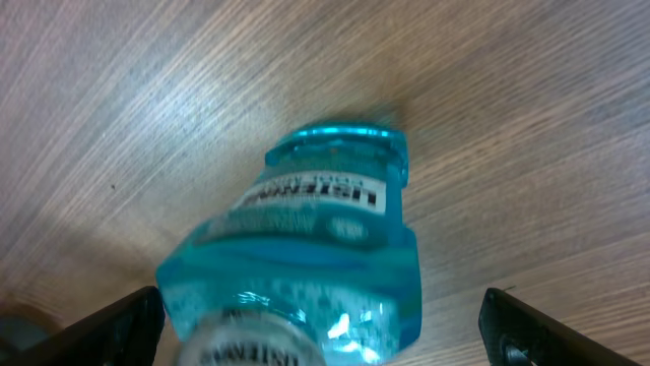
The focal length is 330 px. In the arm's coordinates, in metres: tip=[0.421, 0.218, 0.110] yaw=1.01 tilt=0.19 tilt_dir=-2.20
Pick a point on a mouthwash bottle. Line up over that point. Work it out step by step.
Mouthwash bottle: at (262, 285)
Where the gripper would land: (360, 162)
Error right in the picture ≈ -0.013 m
Error up in the picture ≈ 0.012 m (as if seen from straight overhead; perspective puts the point's pixel below the landing spot)
Picture right, in the arm's axes = (cos(yaw), sin(yaw)) = (cos(1.01), sin(1.01)) = (0.532, 0.847)
Picture up, in the arm's axes = (-sin(yaw), cos(yaw)) = (-0.847, 0.532)
Move = error right × picture right + error up × picture up = -0.013 × (0.532, 0.847) + 0.012 × (-0.847, 0.532) = (-0.017, -0.005) m
Target = tip + move = (0.421, 0.218) + (-0.017, -0.005) = (0.404, 0.213) m
Distance to move = √((-0.017)² + (-0.005)²) = 0.018 m
Already lined up (within 0.02 m)? 0.018 < 0.02, so yes
